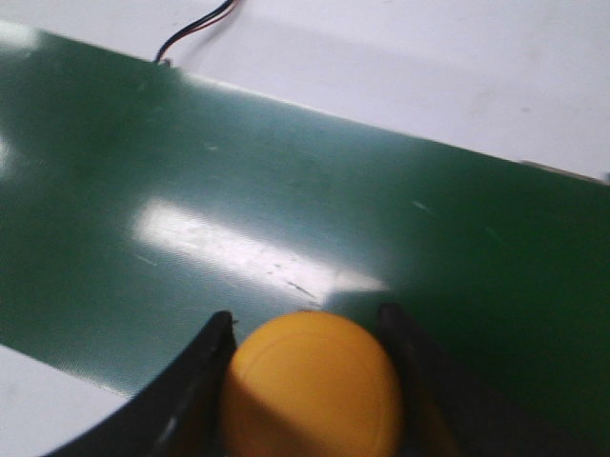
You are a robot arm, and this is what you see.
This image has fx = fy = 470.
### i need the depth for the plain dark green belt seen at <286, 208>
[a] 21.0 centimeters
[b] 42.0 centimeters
[a]

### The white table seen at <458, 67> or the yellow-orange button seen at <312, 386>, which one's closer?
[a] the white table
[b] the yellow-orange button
[b]

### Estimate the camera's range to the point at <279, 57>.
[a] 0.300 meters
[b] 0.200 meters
[a]

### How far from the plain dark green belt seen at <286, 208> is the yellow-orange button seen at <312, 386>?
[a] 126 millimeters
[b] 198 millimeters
[a]

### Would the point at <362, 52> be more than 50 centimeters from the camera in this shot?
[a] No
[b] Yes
[a]

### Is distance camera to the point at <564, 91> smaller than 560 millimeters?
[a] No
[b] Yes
[b]

